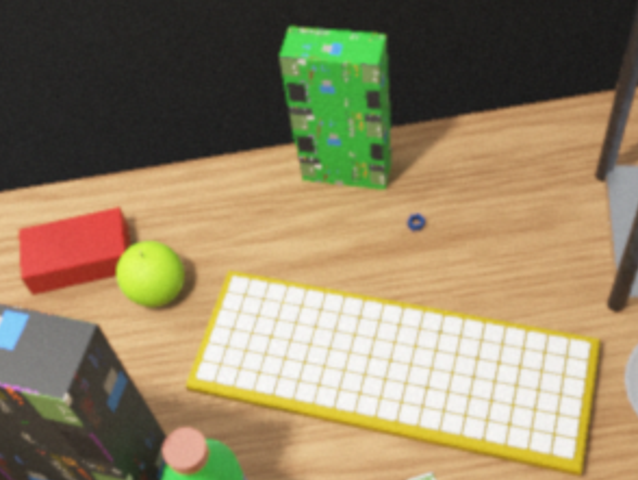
What's the camera depth reading for the surface at (139, 381) (inches)? Roughly is fine.

35 inches.

Quick check: how far is the surface at (582, 433) from the block at (72, 250) (inches)? Roughly is fine.

20 inches.

What's the depth of the block at (72, 250) in this frame (inches)? Roughly is fine.

37 inches.

Please report the distance between the lens and the surface at (582, 433). Give it in inches. Roughly is fine.

31 inches.

I'd like to know the distance between the surface at (139, 381) and the surface at (352, 90). Give it in inches. Roughly is fine.

13 inches.

how far apart the surface at (113, 242) and the surface at (626, 222)
Give it in inches. Roughly is fine.

20 inches.

